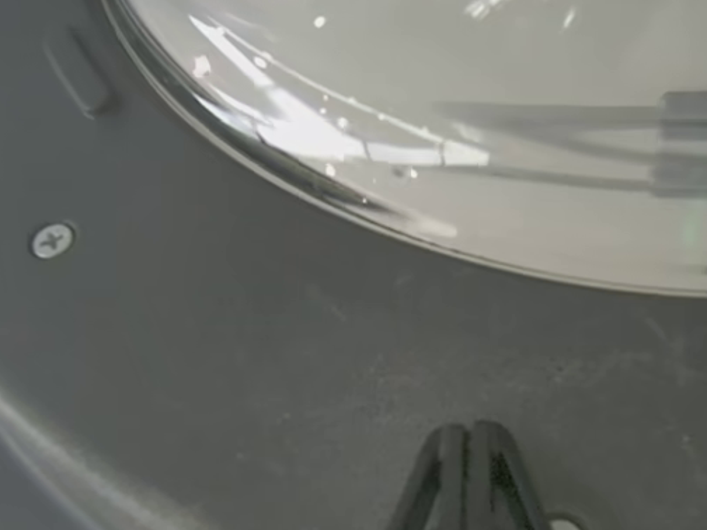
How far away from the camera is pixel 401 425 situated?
11.2 cm

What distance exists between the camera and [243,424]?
0.384 ft

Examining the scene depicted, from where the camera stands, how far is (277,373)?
4.78 inches

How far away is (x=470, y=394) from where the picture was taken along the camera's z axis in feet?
0.37

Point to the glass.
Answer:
(704, 35)

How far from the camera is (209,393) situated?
12.1 centimetres

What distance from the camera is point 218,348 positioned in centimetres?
12.6
